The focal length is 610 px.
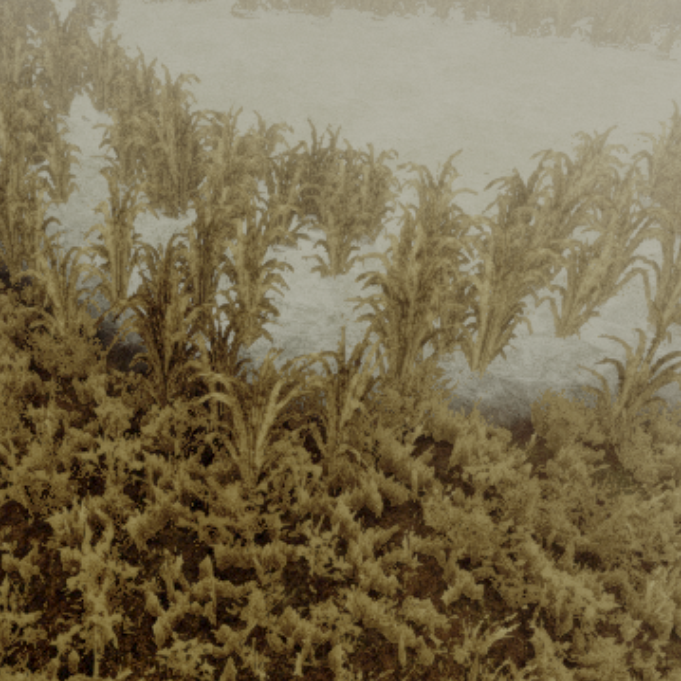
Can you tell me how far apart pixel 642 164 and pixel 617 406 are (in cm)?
769

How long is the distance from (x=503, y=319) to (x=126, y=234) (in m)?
4.10

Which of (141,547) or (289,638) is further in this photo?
(141,547)

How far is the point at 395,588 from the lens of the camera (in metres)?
5.25

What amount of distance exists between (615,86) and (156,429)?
47.9ft

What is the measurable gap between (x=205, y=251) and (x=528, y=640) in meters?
4.34

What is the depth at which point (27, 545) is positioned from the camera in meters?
4.95

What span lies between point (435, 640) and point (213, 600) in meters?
1.67

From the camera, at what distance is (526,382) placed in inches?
284

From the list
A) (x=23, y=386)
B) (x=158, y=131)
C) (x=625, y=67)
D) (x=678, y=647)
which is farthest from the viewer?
(x=625, y=67)

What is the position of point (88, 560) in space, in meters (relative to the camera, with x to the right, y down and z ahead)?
(-1.84, 1.56, 4.39)

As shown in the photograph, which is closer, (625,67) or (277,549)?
(277,549)

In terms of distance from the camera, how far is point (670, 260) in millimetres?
7497

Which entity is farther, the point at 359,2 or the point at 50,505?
the point at 359,2

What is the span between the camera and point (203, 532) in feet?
15.6

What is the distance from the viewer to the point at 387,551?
546 cm

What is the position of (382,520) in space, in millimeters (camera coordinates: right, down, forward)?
(304, 1509, 5635)

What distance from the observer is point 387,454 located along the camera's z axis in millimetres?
5831

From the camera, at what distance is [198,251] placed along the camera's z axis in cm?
625

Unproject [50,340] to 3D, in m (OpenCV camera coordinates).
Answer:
(-3.01, 0.00, 5.96)

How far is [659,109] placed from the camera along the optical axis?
14.4m

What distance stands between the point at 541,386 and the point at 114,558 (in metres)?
4.74

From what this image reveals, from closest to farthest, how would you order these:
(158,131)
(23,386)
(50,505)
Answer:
1. (50,505)
2. (23,386)
3. (158,131)
